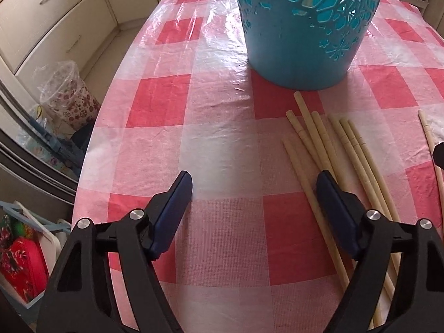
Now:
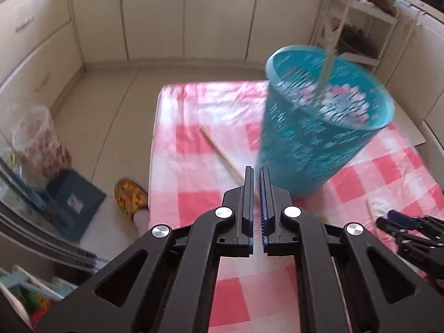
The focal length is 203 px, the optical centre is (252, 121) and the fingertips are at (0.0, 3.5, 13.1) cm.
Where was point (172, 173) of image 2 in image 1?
[143, 60]
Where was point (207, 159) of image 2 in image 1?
[189, 44]
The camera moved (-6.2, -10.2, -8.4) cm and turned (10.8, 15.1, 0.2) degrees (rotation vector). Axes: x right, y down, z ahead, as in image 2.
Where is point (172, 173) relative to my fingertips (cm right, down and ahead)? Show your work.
Same point in image 1: (143, 60)
Lens distortion: too large to triangulate
Depth ≈ 25.1 cm
Right of the camera ≈ -10.8 cm
Down from the camera ≈ 7.0 cm
From the fingertips = (right, down, depth) - fingertips = (-10.8, 7.0, 25.1) - (0.0, 3.5, 13.1) = (-10.8, 3.5, 12.0) cm
Is that point where the fingertips would close? no
